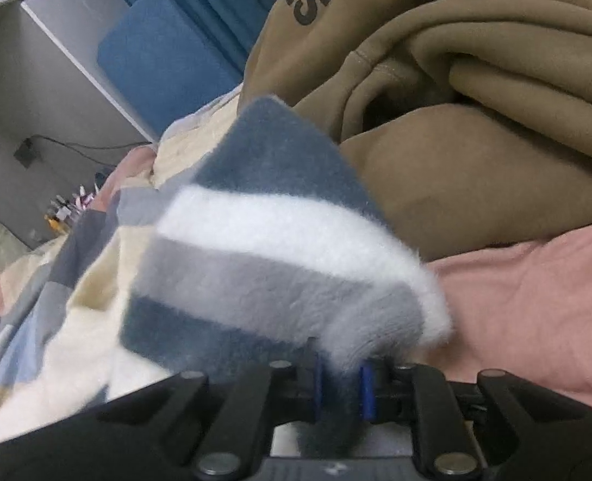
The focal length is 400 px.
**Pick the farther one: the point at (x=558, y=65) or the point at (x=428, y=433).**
the point at (x=558, y=65)

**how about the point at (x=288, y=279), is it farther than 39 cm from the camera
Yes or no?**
no

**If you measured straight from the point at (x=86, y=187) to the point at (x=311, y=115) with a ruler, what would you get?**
158.7 cm

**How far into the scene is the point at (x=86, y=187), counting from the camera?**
156.2 cm

